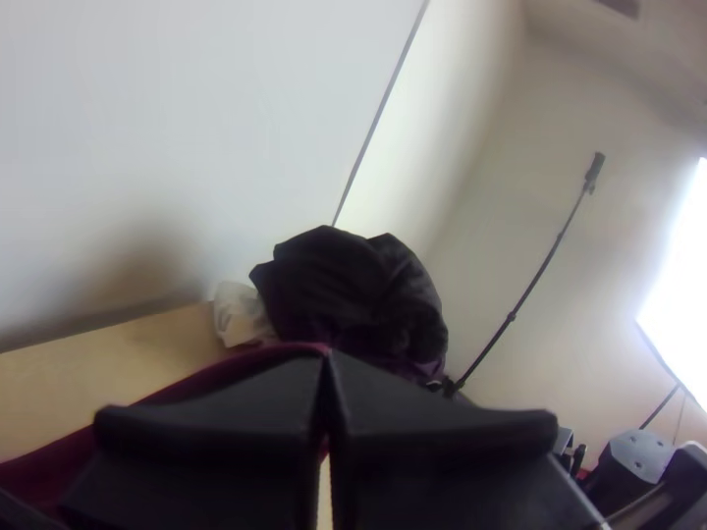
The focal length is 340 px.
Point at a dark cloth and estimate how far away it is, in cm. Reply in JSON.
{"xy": [346, 288], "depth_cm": 43.7}
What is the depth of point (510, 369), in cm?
151.1
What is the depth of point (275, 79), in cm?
54.6
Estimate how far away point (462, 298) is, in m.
1.645
